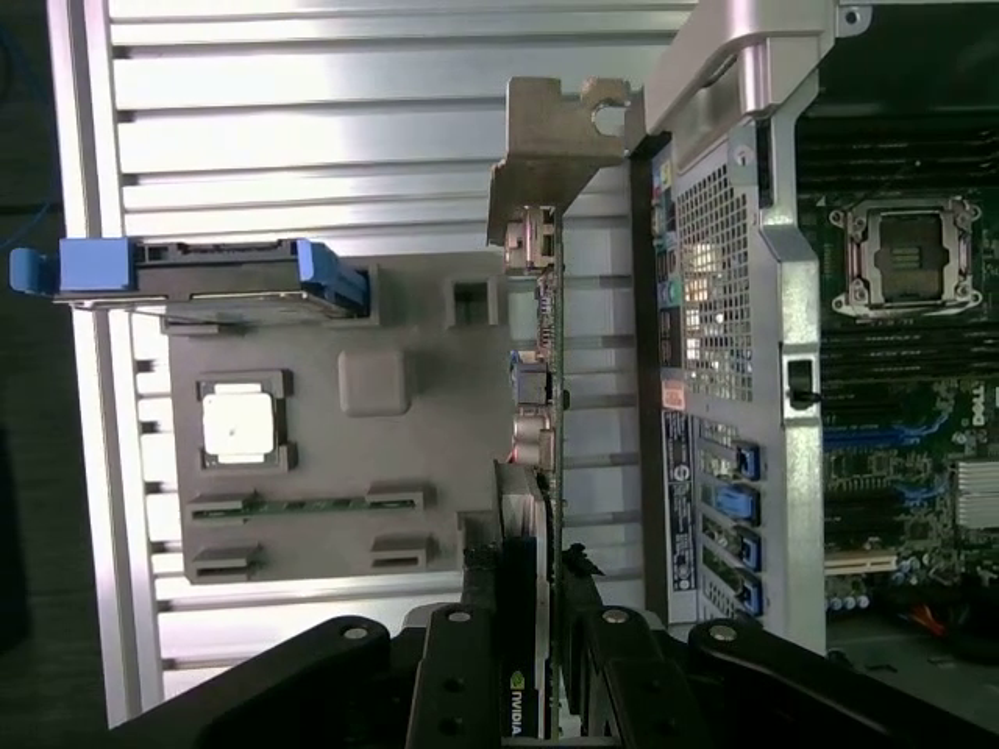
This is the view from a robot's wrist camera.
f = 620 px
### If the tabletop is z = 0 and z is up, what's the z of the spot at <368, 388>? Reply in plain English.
Its height is 0.142 metres.

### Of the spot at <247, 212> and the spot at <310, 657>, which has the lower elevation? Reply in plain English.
The spot at <247, 212> is lower.

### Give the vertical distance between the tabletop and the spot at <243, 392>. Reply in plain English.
It's 0.020 metres up.

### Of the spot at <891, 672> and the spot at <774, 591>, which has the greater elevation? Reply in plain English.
The spot at <774, 591> is higher.

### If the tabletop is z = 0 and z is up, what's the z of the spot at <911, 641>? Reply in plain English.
It's 0.033 metres up.

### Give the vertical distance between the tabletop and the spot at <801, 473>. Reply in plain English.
It's 0.155 metres up.

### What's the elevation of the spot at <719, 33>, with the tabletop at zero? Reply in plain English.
It's 0.144 metres up.

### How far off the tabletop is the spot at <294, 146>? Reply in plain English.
Its height is 0.000 metres.

